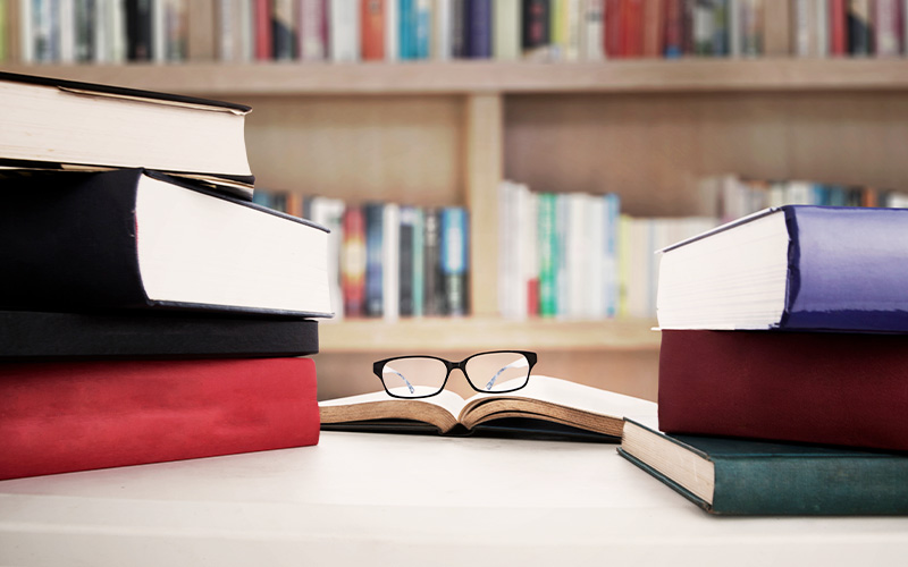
**Question:** What's the z-distance of the eyeglasses from the camera? Report lengths in mm. Reply in plain English.
**Answer:** Its depth is about 980 mm.

**Question:** What size is the eyeglasses along its longest edge? Report lengths in mm. Reply in plain English.
**Answer:** Around 148 mm long.

**Question:** What is the longest dimension of the open book at 494,412? Report lengths in mm. Reply in plain English.
**Answer:** Looks like 298 mm.

**Question:** From the camera, how far is the open book page at 560,405? Report lengths in mm. Reply in plain English.
**Answer:** 906 mm from the camera.

**Question:** Tell me the distance from the camera to the open book at 494,412. Report lengths in mm. Reply in plain English.
**Answer:** 917 mm from the camera.

